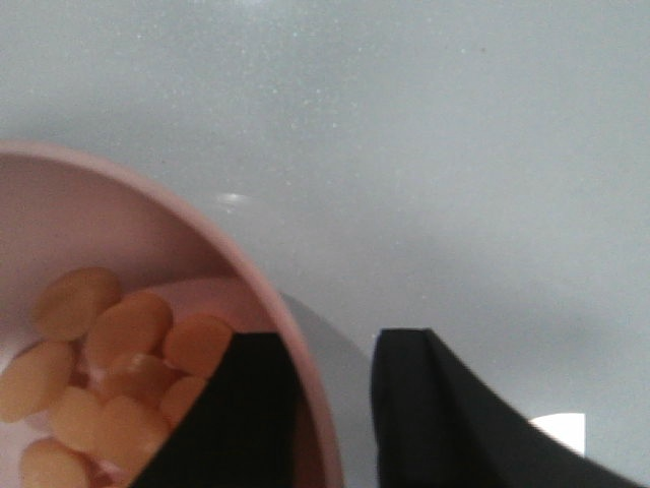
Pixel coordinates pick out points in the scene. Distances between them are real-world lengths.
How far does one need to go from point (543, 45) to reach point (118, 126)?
0.127m

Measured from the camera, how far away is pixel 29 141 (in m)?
0.160

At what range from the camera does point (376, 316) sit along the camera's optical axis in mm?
143

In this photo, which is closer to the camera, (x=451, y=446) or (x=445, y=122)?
(x=451, y=446)

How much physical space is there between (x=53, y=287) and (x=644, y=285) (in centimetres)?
16.3

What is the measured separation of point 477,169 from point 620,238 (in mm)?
41

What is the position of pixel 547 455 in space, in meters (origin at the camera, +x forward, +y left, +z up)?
(0.067, -0.030, -0.030)

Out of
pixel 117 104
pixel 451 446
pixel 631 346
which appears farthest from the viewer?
pixel 117 104

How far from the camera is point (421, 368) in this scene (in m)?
0.096

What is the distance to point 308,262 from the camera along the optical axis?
147 millimetres

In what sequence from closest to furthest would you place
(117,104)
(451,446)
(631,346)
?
(451,446) → (631,346) → (117,104)

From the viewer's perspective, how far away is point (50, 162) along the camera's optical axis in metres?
0.115

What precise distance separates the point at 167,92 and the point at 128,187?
4.3cm

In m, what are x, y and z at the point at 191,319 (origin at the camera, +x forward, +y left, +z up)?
(0.146, 0.038, -0.025)

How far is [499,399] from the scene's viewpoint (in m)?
0.083

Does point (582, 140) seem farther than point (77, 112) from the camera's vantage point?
No

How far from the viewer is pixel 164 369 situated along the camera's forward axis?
0.477 ft

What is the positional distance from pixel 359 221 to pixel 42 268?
9.0cm

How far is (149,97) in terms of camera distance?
6.14 inches

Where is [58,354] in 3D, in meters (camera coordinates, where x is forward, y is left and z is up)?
(0.145, 0.076, -0.035)

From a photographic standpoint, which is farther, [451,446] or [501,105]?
[501,105]

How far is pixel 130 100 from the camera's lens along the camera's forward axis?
15.7cm

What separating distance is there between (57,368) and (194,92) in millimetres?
90
